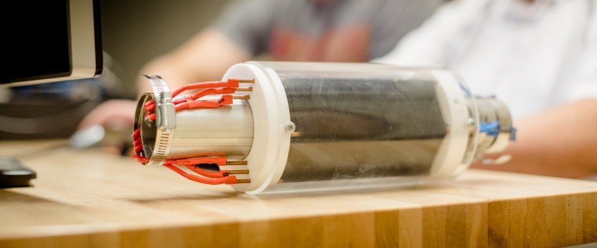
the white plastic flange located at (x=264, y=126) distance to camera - 855 millimeters
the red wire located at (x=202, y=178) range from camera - 870 millimeters
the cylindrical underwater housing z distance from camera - 892 millimeters
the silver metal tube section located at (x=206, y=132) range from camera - 851 millimeters
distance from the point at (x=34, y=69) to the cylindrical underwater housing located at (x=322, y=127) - 312 millimeters
